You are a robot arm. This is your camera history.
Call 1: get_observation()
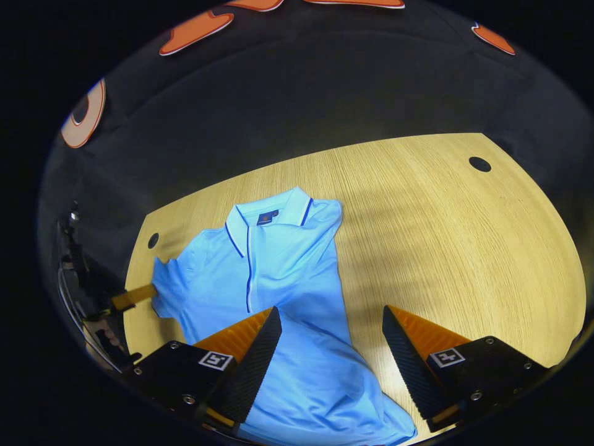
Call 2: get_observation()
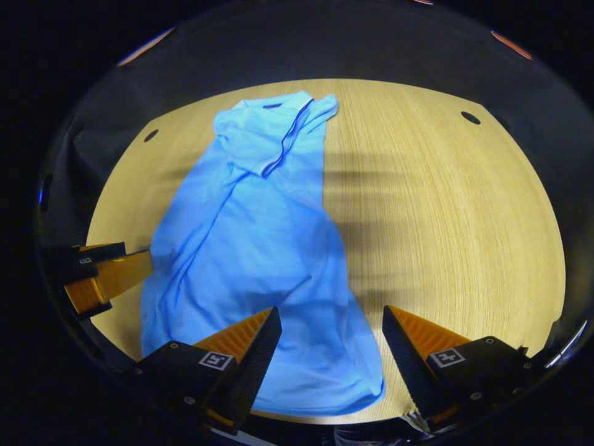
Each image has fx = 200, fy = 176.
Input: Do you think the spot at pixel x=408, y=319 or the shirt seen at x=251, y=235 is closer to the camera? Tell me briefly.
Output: Closer: the spot at pixel x=408, y=319
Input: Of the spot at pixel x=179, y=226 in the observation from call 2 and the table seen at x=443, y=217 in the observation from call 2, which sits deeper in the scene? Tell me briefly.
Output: the spot at pixel x=179, y=226 in the observation from call 2
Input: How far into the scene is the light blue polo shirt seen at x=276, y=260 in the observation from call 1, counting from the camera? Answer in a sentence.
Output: That's 290 mm.
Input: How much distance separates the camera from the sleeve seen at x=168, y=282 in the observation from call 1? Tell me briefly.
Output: Around 347 mm.
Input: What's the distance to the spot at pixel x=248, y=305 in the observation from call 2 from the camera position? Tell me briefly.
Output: About 174 mm from the camera.
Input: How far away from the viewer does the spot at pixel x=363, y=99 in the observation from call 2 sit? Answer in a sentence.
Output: The spot at pixel x=363, y=99 in the observation from call 2 sits about 309 mm away.
